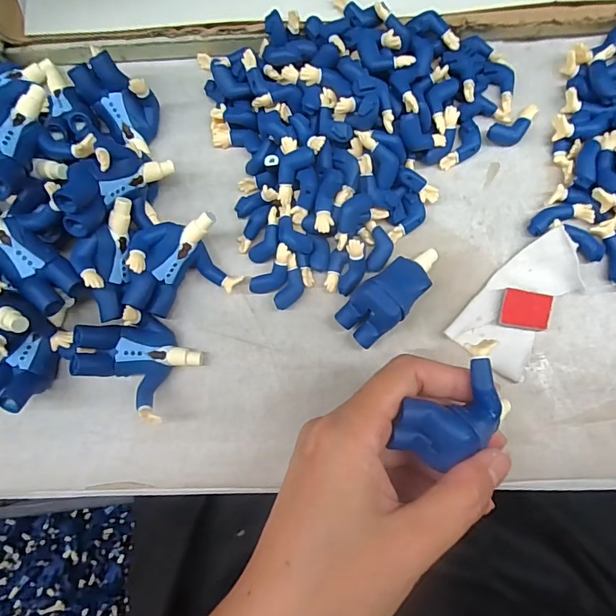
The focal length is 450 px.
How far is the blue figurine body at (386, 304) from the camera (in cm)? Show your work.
Edge pixels: (353, 335), (437, 253)
Actual span ≈ 5.6 cm
Span in pixels = √((437 - 353)² + (335 - 253)²) = 117 px
Distance from the camera = focal length × actual span / span in pixels = 450 × 5.6 / 117 = 21.5 cm
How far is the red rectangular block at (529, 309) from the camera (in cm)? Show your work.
Edge pixels: (500, 305), (550, 315)
Actual span ≈ 2.4 cm
Span in pixels = √((550 - 500)² + (315 - 305)²) = 51 px
Distance from the camera = focal length × actual span / span in pixels = 450 × 2.4 / 51 = 21.2 cm
